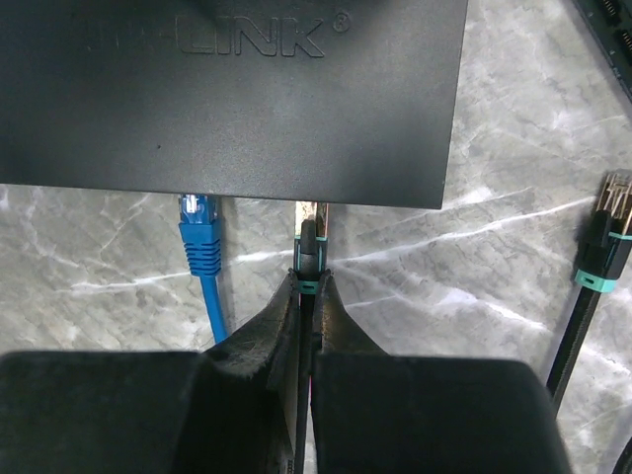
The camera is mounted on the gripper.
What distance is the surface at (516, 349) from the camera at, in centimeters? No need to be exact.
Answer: 16 cm
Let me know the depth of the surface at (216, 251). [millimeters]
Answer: 152 mm
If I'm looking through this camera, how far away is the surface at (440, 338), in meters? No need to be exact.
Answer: 0.17 m
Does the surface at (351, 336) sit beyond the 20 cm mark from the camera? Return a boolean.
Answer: false
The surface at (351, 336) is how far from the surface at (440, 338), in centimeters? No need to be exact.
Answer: 9 cm
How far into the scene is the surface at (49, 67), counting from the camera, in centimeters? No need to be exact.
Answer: 12 cm
